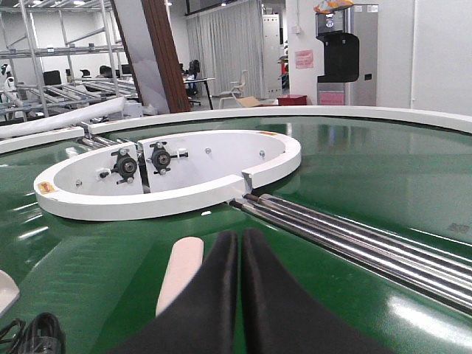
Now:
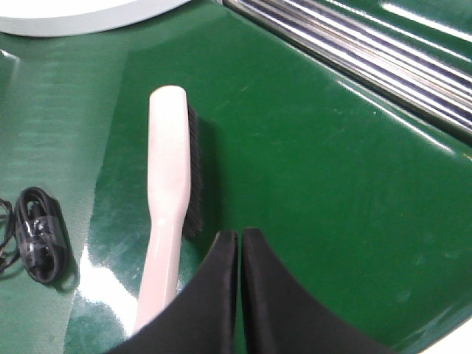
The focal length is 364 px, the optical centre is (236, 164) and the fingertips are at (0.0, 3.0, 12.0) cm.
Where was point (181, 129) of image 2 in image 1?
[195, 263]
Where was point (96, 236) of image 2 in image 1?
out of view
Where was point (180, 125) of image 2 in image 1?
[194, 261]
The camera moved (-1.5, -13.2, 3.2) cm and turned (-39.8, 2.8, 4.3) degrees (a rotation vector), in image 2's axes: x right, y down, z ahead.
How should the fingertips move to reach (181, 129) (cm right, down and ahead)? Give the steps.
In image 1: (195, 263)
Lens distortion: small
Corrected for the turn = (195, 263) rotated by (39.8, -2.8, -4.3) degrees = (171, 1)
Shift in y = 1 - 129 = -128 px
Pixels from centre = 1 - 164 = -163 px
Depth = (focal length * move down - pixels from centre * move ahead) / shift = (364 * (-13.2) - (-163) * 3.2) / (-128) = (-4804.8 - (-521.6)) / (-128) = -4283.2 / (-128) = 33.5 cm
Right of the camera = (x - centre x) * depth / focal length = (181 - 236) * 33.5 / 364 = -5.1 cm
Down from the camera = (y - centre y) * depth / focal length = (129 - 164) * 33.5 / 364 = -3.2 cm
Offset = (right, down, depth) - fingertips = (-5.1, -3.2, 33.5) - (0.0, 3.0, 12.0) = (-5.1, -6.2, 21.5) cm
If I closed now, would that point be between the fingertips? no
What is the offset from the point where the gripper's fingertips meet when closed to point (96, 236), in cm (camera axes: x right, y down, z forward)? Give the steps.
In image 1: out of view, so can't triangulate
Depth by eye: about 35.0 cm
Right of the camera = (x - centre x) * depth / focal length = (96 - 236) * 35.0 / 364 = -13.5 cm
Down from the camera = (y - centre y) * depth / focal length = (236 - 164) * 35.0 / 364 = 6.9 cm
Offset = (right, down, depth) - fingertips = (-13.5, 6.9, 35.0) - (0.0, 3.0, 12.0) = (-13.5, 3.9, 23.0) cm
If I closed now, would that point be between the fingertips? no
